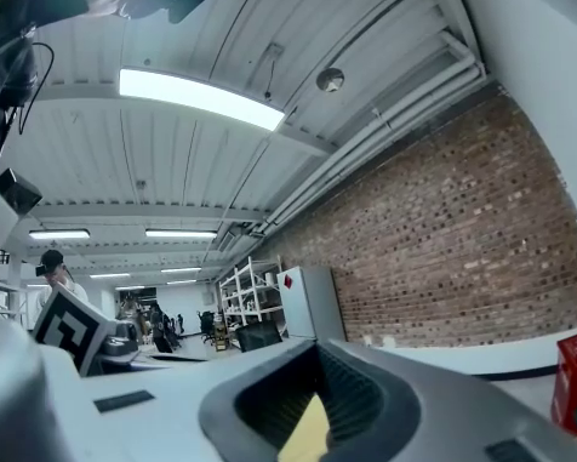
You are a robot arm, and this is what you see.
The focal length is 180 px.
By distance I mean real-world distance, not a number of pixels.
direct distance the spot at (366,263)–the spot at (480,303):
1.22 meters
est. distance the spot at (199,286) to the spot at (220,229):
2.51 meters
camera range to the spot at (366,263):
1.94 meters
closer to viewer the spot at (480,303) vs the spot at (199,286):
the spot at (480,303)
depth to the spot at (413,250):
1.49 meters
